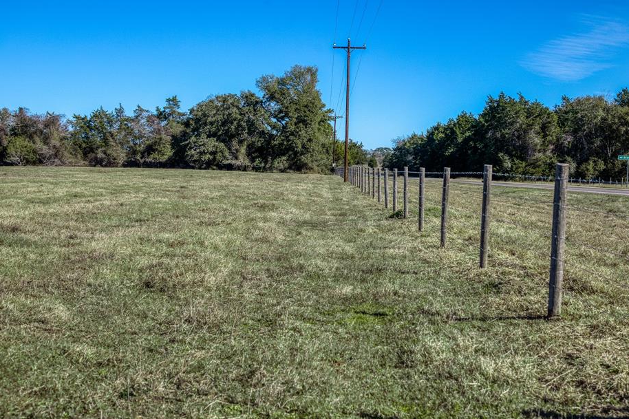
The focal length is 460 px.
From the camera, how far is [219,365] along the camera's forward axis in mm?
3876

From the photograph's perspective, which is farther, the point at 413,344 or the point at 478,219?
the point at 478,219

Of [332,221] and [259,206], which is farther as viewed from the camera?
[259,206]

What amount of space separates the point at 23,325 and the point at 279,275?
3.29 meters

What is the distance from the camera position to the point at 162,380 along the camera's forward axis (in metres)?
3.59

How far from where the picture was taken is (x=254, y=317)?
5123 millimetres

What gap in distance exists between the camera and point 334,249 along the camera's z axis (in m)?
9.01

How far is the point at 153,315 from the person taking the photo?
5.12 metres

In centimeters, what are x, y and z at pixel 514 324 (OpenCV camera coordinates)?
(213, 122, 485)

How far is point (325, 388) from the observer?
351 centimetres

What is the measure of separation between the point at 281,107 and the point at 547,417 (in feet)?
229

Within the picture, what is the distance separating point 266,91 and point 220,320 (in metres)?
68.8

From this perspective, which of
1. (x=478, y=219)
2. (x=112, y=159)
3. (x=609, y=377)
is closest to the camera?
(x=609, y=377)

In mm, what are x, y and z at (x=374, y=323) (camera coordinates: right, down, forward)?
(646, 1231, 4979)

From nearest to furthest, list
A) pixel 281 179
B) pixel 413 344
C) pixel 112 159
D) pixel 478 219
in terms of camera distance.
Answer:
pixel 413 344
pixel 478 219
pixel 281 179
pixel 112 159

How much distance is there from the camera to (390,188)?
25936 mm

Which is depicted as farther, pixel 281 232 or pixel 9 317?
pixel 281 232

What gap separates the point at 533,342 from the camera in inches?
171

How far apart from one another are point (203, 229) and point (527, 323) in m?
8.06

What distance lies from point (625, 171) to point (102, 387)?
6193 centimetres

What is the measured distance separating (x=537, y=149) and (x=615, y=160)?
10.5m

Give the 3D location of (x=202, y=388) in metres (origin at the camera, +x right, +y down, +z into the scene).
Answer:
(-0.84, 1.34, 3.48)

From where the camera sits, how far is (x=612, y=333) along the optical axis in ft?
14.4
